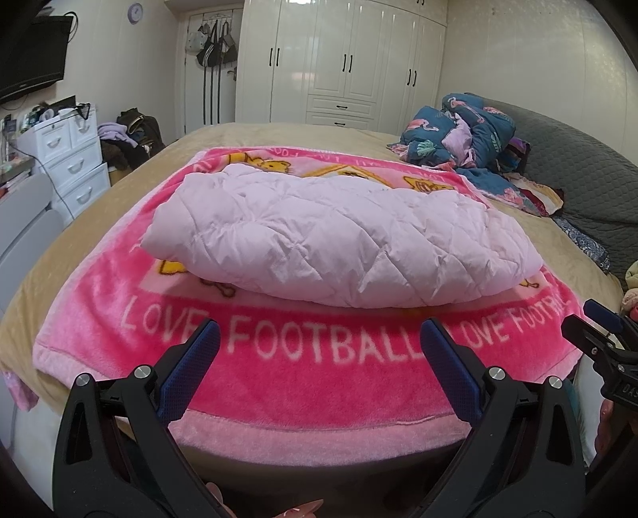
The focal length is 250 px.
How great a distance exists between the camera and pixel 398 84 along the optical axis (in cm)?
227.9

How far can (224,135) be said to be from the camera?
1.150 metres

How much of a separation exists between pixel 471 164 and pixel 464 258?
1041mm

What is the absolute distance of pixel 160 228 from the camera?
21.0cm

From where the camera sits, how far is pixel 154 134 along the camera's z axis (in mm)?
1638

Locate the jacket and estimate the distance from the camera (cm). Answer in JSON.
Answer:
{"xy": [339, 235], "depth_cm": 25.5}

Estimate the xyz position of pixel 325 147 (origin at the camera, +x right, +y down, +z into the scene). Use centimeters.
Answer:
(3.2, -49.4, 107.1)

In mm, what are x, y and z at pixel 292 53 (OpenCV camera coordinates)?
(-280, -2137, 1963)

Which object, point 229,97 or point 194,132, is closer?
point 194,132

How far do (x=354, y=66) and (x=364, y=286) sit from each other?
2.840m

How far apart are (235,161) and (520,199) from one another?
1202 millimetres

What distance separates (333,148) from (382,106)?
6.477 ft

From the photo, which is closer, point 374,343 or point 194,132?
point 374,343

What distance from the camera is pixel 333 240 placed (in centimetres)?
25.2

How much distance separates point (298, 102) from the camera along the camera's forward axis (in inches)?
92.06

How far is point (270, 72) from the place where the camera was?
2071mm

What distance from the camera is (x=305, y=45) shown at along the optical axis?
75.46 inches

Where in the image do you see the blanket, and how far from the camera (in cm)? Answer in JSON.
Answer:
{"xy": [319, 382], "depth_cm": 22.2}

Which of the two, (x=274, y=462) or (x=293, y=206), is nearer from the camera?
(x=274, y=462)
